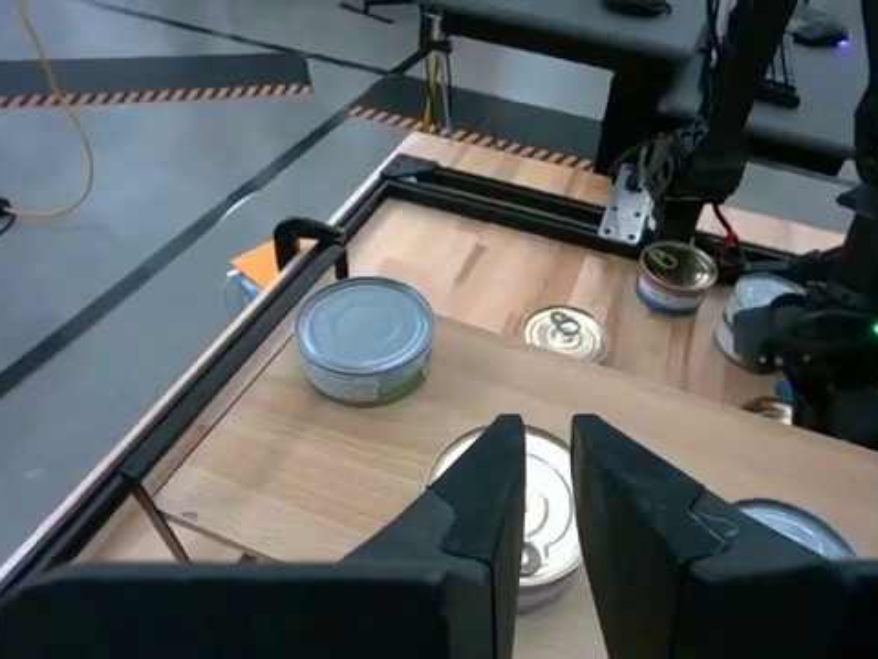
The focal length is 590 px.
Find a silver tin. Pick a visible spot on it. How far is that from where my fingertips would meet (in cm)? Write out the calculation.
Where the fingertips would meet: at (550, 438), depth ≈ 11.0 cm
Silver tin: at (679, 271), depth ≈ 66.6 cm
Ahead = object depth - fingertip depth = 66.6 - 11.0 = 55.6 cm
Right of the fingertips ≈ 19.7 cm
Down from the fingertips ≈ -9.0 cm
Distance = sqrt(ahead^2 + right^2 + down^2) = sqrt(55.6^2 + 19.7^2 + (-9.0)^2) = 59.7 cm
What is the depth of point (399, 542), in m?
0.061
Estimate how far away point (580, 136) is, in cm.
266.3
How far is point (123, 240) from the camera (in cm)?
194.8
